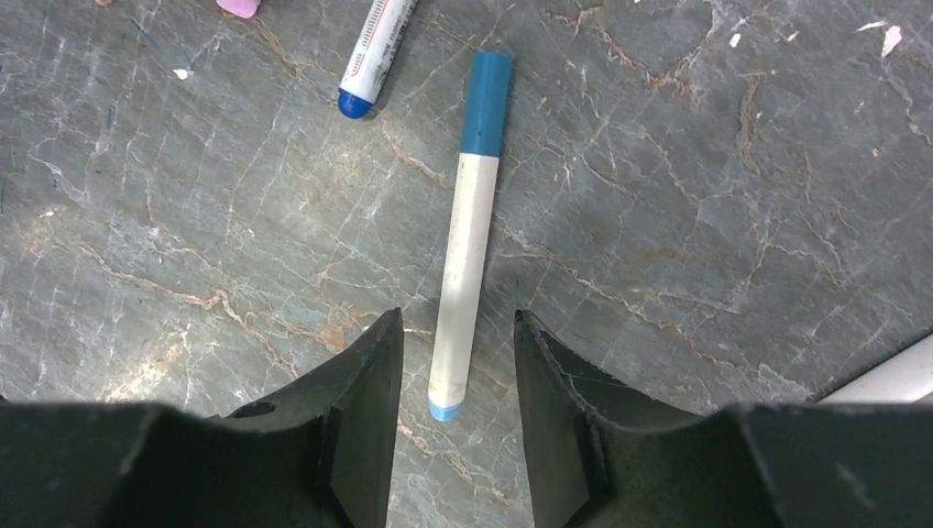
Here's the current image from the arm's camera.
As far as I can tell, the dark blue pen cap is 14.2 cm from the camera.
The span of the dark blue pen cap along its longest direction is 3.0 cm.
For the dark blue pen cap, the width is 1.2 cm.
